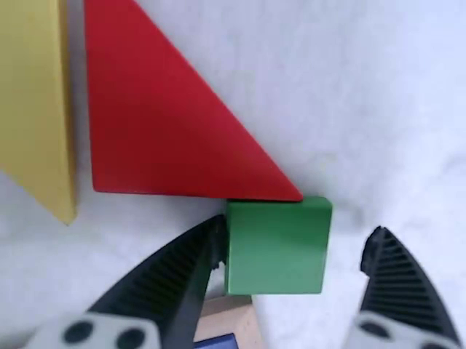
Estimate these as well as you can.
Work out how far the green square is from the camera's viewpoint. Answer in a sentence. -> The z-distance from the camera to the green square is 11.7 centimeters.
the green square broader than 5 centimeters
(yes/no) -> No.
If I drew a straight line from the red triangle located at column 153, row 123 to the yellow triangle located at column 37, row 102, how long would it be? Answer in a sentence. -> The distance from the red triangle located at column 153, row 123 to the yellow triangle located at column 37, row 102 is 3.4 centimeters.
